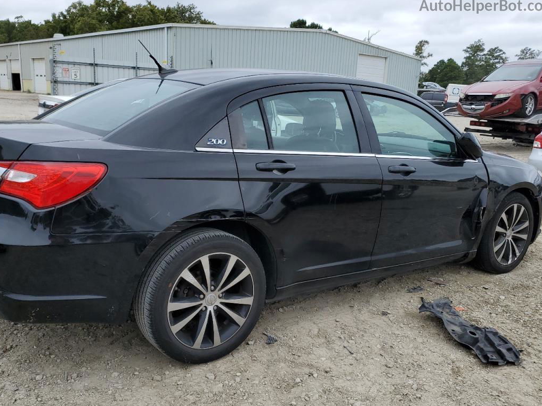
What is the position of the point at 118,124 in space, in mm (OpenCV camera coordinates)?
(-826, -424, 2808)

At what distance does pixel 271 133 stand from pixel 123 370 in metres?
1.57

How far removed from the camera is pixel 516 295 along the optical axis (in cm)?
417

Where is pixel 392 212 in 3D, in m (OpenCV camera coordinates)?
(0.81, 0.07, 3.53)

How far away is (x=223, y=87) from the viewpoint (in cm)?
297

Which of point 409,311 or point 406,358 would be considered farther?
point 409,311

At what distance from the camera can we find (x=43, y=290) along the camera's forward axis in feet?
7.77

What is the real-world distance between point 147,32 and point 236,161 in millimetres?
25874

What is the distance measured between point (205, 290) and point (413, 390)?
4.04 feet

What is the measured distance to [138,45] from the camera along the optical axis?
27.9m

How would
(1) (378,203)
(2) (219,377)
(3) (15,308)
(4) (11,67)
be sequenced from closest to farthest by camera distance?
(3) (15,308)
(2) (219,377)
(1) (378,203)
(4) (11,67)

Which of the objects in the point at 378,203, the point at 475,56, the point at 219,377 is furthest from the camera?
the point at 475,56

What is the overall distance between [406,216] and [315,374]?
1339mm

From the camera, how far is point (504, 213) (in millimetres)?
4453

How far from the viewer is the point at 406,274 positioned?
4.48 meters

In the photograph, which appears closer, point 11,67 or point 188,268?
point 188,268

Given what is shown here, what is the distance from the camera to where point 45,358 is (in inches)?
112

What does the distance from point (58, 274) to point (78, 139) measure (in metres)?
0.70

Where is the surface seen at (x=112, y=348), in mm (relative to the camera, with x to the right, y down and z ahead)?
(-927, 855, 2995)

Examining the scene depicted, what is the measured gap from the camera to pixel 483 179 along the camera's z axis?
4.16m

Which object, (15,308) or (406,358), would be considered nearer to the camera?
(15,308)

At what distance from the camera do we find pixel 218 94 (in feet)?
9.54

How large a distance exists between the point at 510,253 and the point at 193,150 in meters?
3.22
